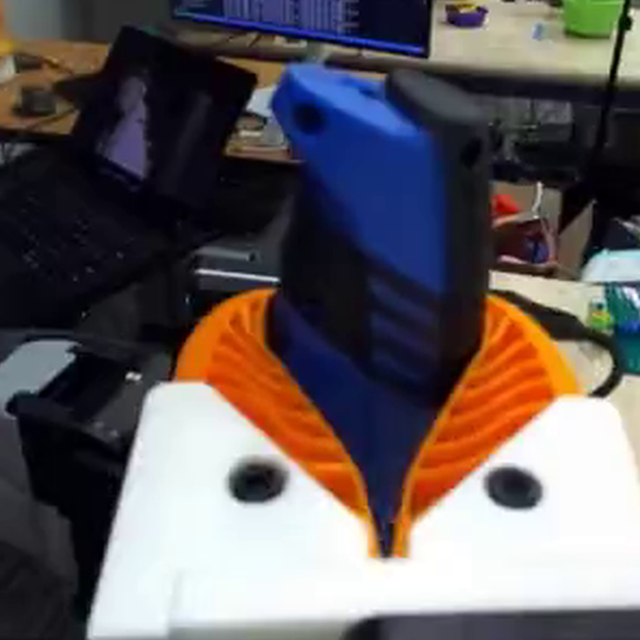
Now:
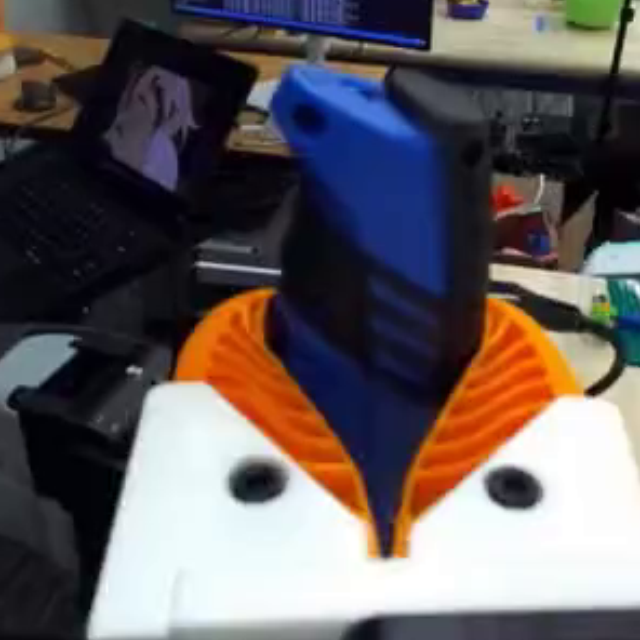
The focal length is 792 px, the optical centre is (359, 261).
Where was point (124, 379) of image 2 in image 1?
[122, 386]
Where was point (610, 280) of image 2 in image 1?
[608, 287]
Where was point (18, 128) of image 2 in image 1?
[17, 133]
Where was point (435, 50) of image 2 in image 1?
[433, 58]
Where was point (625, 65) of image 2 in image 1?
[623, 73]
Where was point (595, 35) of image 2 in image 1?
[593, 43]
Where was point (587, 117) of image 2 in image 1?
[584, 125]
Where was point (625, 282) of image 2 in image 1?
[623, 290]
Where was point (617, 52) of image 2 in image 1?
[615, 60]
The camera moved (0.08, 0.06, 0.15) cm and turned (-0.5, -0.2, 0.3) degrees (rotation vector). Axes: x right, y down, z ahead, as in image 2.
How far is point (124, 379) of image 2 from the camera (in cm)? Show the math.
In image 1: (122, 386)
Lens distortion: small
Without the rotation = (122, 386) rotated by (0.5, 0.2, -0.3) degrees = (126, 380)
Disparity in x = 126 - 124 = 2 px, too small to triangulate
Estimated depth: about 37.9 cm
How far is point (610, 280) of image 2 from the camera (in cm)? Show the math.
In image 1: (608, 287)
Lens distortion: small
Without the rotation = (608, 287) rotated by (0.5, 0.2, -0.3) degrees = (611, 279)
Disparity in x = 611 - 610 = 1 px, too small to triangulate
Estimated depth: about 88.3 cm
